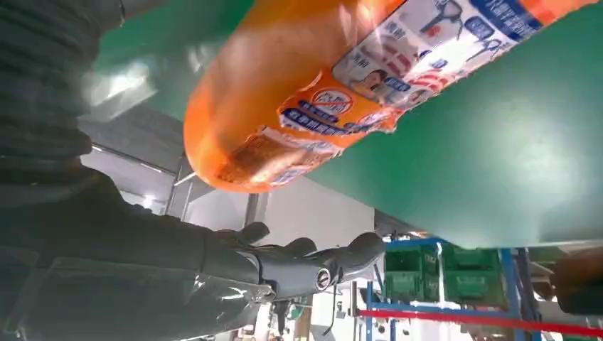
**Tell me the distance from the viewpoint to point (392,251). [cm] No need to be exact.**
About 297 centimetres

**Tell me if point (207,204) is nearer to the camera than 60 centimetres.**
Nope

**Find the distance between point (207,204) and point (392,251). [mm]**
About 2143 millimetres

